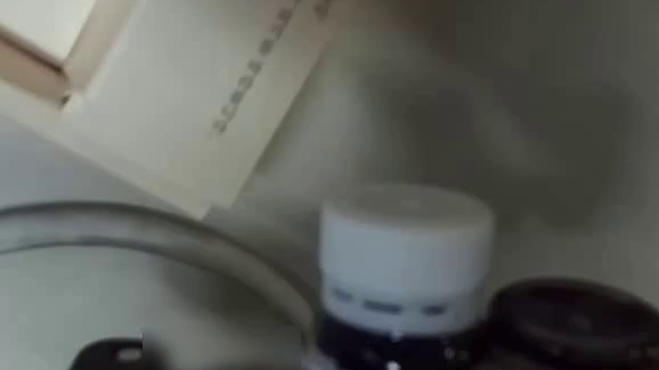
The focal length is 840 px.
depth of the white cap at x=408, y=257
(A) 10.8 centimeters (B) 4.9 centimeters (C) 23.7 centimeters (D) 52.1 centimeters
(A) 10.8 centimeters
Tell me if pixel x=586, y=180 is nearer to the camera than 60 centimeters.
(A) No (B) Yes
(B) Yes
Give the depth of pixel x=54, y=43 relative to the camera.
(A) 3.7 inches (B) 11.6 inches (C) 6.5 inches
(C) 6.5 inches
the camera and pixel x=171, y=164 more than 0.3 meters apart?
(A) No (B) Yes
(A) No
